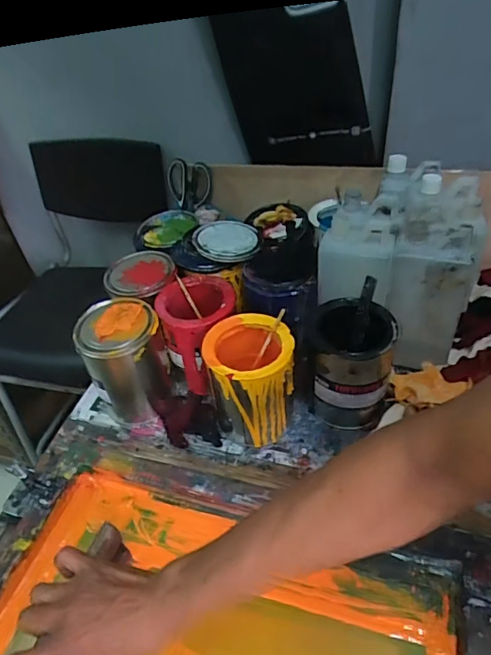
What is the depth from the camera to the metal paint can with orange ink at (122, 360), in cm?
64.5
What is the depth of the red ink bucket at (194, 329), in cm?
67.7
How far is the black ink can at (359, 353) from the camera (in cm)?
61.6
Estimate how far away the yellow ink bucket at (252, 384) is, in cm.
60.9
